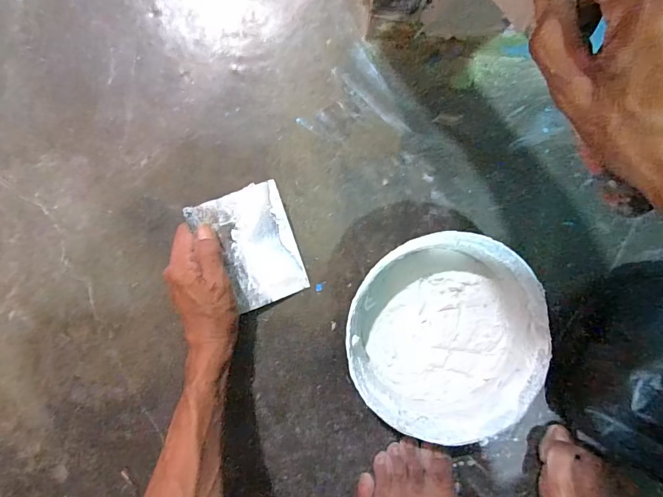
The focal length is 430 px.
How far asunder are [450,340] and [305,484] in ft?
0.735

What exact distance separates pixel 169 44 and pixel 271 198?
20.4cm

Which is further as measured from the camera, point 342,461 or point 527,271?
point 342,461

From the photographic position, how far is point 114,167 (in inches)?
17.51

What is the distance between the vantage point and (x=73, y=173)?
44.6 centimetres

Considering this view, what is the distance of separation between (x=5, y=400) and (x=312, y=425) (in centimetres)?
34.3

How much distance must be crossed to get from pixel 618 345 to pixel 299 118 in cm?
39.1

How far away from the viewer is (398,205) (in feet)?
1.483

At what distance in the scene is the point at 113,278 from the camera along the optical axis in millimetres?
454

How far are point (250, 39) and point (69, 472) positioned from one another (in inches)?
19.89

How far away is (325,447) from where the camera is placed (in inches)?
18.29

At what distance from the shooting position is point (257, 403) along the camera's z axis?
0.458 meters

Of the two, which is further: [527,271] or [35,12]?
[35,12]

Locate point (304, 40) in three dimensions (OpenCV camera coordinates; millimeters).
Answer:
(-29, -216, 443)

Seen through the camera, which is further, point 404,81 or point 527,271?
point 404,81

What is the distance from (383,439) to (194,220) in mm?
302

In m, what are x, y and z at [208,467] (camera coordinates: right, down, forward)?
(-0.098, 0.175, 0.339)

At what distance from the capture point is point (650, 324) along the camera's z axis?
0.409 meters

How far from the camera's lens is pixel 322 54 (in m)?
0.443

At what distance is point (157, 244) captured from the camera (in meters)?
0.450

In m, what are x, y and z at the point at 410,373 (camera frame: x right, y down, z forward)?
(0.083, 0.131, 0.454)
